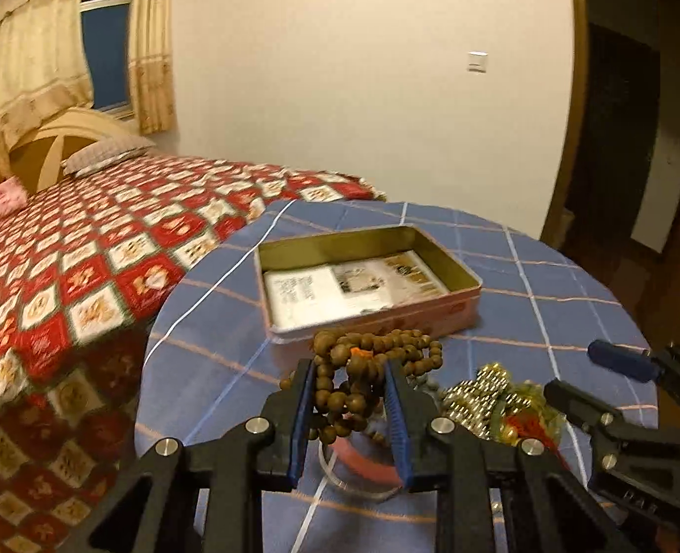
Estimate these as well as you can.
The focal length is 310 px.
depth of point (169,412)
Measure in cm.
18.3 centimeters

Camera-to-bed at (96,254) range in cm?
39.3 centimeters

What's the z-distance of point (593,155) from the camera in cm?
125.6 centimeters

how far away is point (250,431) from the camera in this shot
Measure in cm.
7.1 centimeters

